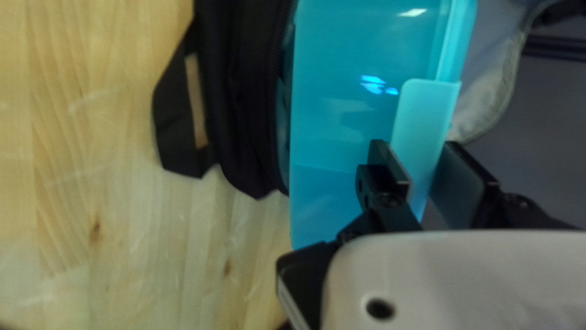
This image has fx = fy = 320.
Measure the surface at (370, 316) to the surface at (404, 208), straight line. I need it in cm. Number only. -> 5.4
I need to know which is nearer the camera, the surface at (404, 208) or the lunch box at (348, 128). -> surface at (404, 208)
From where this photo was taken, how far away is the surface at (153, 281), in cm? Number only. -> 28.1
Find which of the surface at (421, 79) and the surface at (215, 77) lies farther from the camera. -> surface at (215, 77)
Check which of the surface at (171, 232) and the surface at (408, 312) is farther from the camera. -> surface at (171, 232)
What is the distance between the camera and the surface at (370, 316), in cm? Number only. -> 6.3
What is the distance between the surface at (421, 79) and the lunch box at (348, 128), measured point to point, in cm? Number only. -> 4.1
